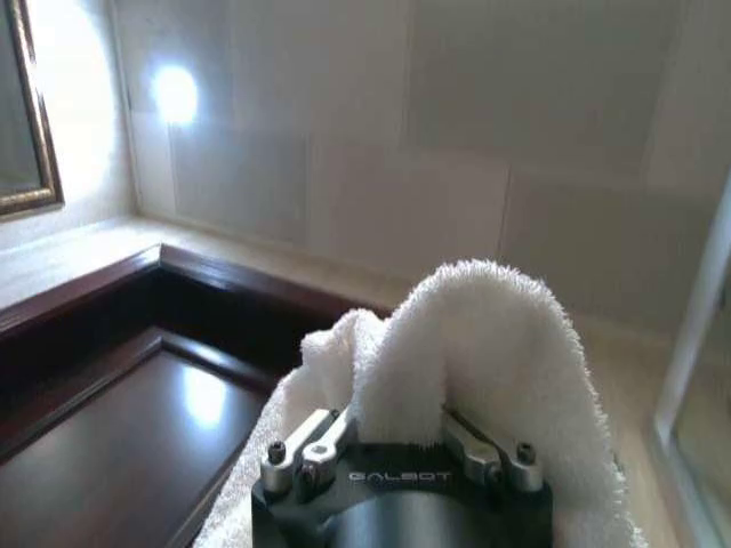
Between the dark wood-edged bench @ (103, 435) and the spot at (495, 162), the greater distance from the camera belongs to the spot at (495, 162).
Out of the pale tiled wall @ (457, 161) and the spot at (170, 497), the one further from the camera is the pale tiled wall @ (457, 161).
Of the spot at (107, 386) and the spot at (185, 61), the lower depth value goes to the spot at (107, 386).
